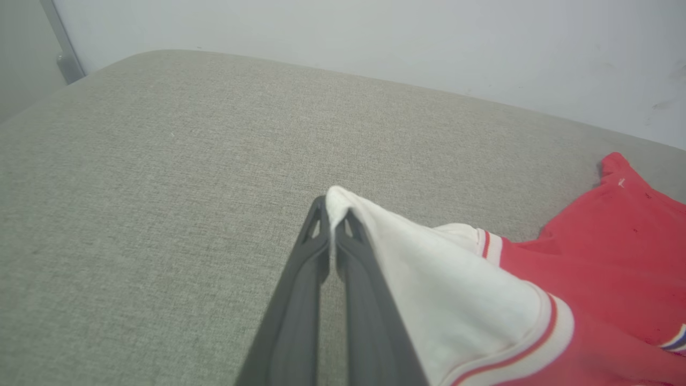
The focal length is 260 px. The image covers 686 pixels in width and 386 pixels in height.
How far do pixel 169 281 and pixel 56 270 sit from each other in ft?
0.226

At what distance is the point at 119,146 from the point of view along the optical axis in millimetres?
221

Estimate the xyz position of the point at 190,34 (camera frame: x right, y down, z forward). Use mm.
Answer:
(-349, -345, 585)

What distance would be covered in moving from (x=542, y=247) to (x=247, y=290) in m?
0.212

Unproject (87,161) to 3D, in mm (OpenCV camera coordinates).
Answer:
(-209, -19, 205)

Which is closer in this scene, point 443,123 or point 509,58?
point 443,123

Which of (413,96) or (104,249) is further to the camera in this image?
(413,96)

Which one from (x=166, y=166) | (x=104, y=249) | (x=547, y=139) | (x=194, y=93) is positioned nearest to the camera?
(x=104, y=249)

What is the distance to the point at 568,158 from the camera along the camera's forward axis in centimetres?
30.8

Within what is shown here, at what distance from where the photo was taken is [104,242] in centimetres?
16.1

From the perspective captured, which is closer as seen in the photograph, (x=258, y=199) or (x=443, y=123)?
(x=258, y=199)

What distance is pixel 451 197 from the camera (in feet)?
0.755

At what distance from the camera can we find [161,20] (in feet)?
1.867

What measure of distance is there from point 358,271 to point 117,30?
0.847 meters

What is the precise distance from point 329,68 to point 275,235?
1.725 feet

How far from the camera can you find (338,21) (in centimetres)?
54.4

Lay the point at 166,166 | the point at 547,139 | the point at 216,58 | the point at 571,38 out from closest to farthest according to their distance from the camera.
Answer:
the point at 166,166 < the point at 547,139 < the point at 216,58 < the point at 571,38

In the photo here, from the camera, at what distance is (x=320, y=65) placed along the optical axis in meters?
0.605

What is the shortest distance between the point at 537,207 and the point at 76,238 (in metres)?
0.358

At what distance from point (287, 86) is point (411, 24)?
355mm

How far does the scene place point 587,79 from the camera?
1.896 ft

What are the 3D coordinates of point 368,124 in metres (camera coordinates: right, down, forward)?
(0.029, -0.069, 0.296)

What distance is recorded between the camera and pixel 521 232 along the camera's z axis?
21.3 cm
